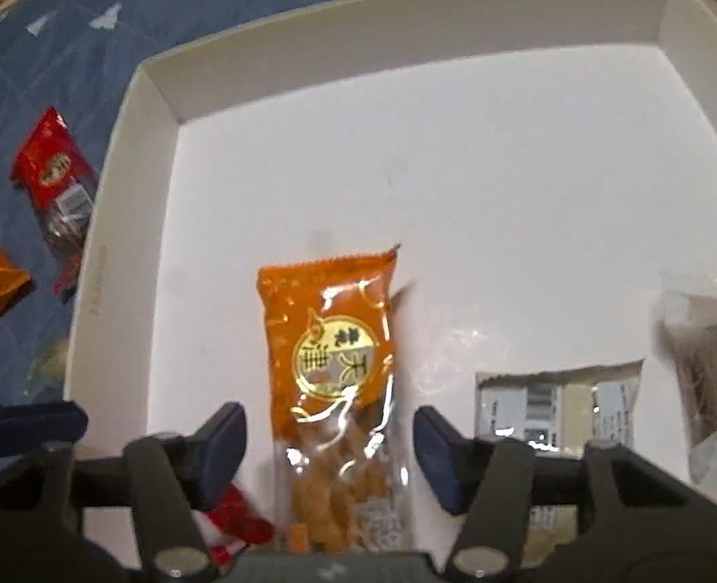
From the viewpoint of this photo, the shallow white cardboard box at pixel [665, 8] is 22.4 cm away.
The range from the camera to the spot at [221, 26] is 31.0 cm.
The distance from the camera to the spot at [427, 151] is 23.8 cm.
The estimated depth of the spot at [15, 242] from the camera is 27.2 cm.
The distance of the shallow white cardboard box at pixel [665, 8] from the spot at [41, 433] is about 36.9 cm.
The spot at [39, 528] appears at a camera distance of 5.5 cm.
